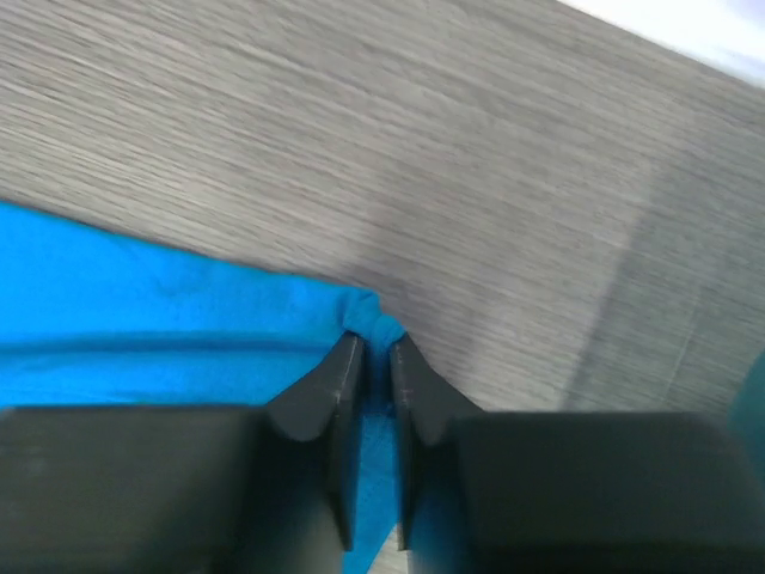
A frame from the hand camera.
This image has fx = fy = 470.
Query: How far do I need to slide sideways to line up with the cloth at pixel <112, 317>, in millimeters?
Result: 86 millimeters to the left
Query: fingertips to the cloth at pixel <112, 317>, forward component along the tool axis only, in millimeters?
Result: Around 7 millimeters
